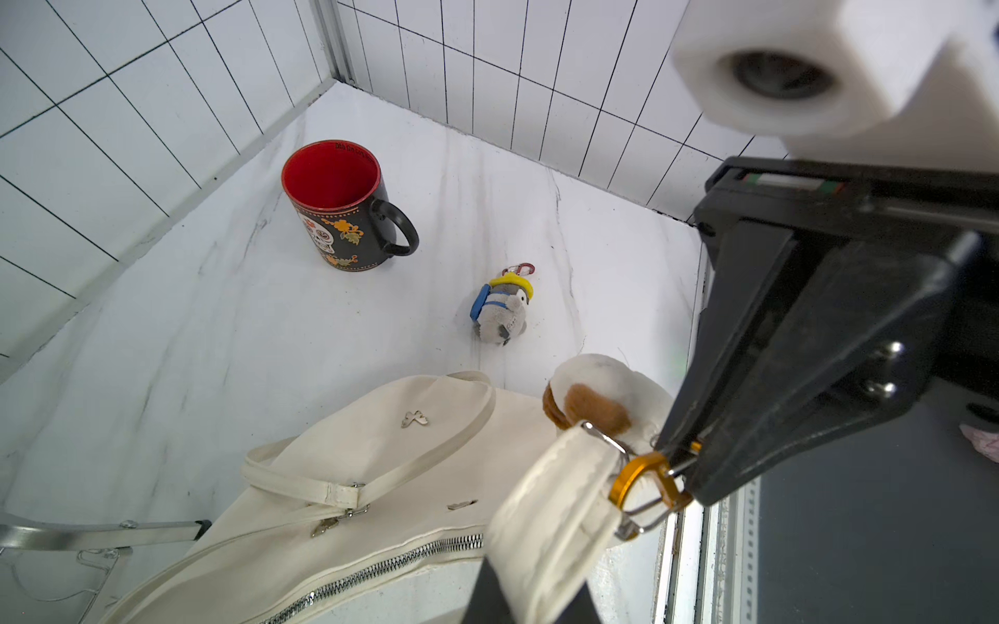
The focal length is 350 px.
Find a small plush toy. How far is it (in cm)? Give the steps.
Pixel: (497, 315)
Opposite edges: (493, 342), (509, 267)
Size in the image = sqrt((509 - 493)^2 + (342 - 267)^2) = 77 px
True size: about 9.3 cm
Distance = focal length * true size / size in the image = 350 * 9.3 / 77 = 42.3 cm
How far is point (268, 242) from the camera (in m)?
0.456
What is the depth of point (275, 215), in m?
0.476
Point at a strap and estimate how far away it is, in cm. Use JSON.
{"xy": [341, 497], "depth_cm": 24.0}
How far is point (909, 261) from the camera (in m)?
0.082
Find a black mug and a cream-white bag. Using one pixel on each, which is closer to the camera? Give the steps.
Black mug: at (331, 174), depth: about 42.0 cm
Cream-white bag: at (265, 540), depth: about 23.3 cm
Compare the depths: 23.3 < 42.0
Answer: cream-white bag
